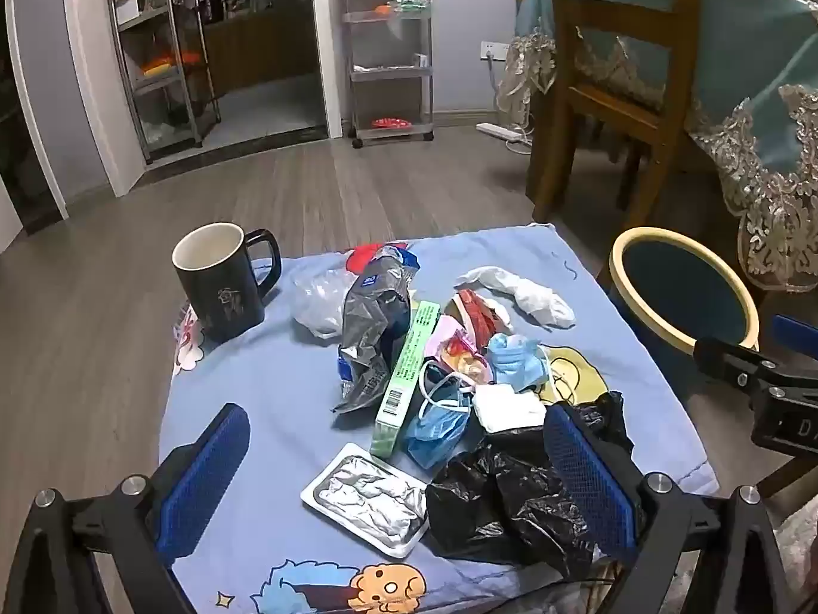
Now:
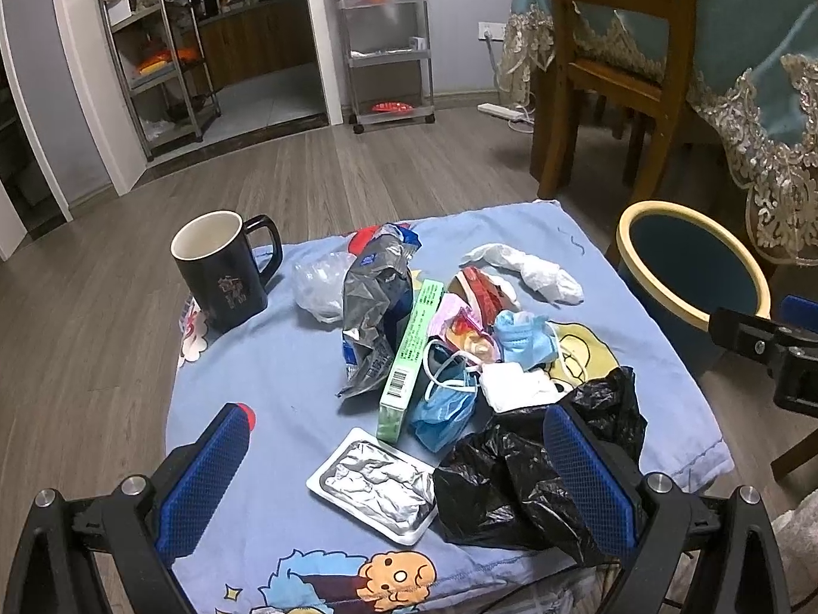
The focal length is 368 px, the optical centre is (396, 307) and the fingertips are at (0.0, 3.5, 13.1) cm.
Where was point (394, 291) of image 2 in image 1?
[392, 311]
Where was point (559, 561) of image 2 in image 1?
[545, 575]
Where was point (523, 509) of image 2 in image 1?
[512, 525]
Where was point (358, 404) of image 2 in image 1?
[352, 420]
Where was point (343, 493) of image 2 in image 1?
[337, 505]
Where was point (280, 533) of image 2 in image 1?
[273, 542]
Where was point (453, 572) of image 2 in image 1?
[442, 584]
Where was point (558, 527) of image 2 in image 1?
[545, 542]
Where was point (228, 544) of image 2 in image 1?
[222, 551]
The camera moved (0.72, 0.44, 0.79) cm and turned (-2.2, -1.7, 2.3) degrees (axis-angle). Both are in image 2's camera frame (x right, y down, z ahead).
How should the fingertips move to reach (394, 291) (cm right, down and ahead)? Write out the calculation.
Match in image 1: (392, 311)
Lens distortion: small
Corrected for the turn = (392, 311) rotated by (2.2, 1.7, -2.3) degrees = (403, 297)
Disparity in x = 403 − 394 = 9 px, too small to triangulate
Estimated depth ≈ 26.2 cm
Right of the camera = (x − centre x) × depth / focal length = (394 − 396) × 26.2 / 368 = -0.1 cm
Down from the camera = (y − centre y) × depth / focal length = (291 − 307) × 26.2 / 368 = -1.1 cm
Offset = (right, down, depth) − fingertips = (-0.1, -1.1, 26.2) − (0.0, 3.5, 13.1) = (-0.1, -4.6, 13.1) cm
Between the fingers? no
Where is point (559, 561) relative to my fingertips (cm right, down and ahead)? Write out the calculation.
Match in image 1: (545, 575)
Lens distortion: too large to triangulate
Estimated depth ≈ 20.6 cm
Right of the camera ≈ 12.1 cm
Down from the camera ≈ 18.9 cm
Offset = (right, down, depth) − fingertips = (12.1, 18.9, 20.6) − (0.0, 3.5, 13.1) = (12.1, 15.4, 7.5) cm
Between the fingers? no
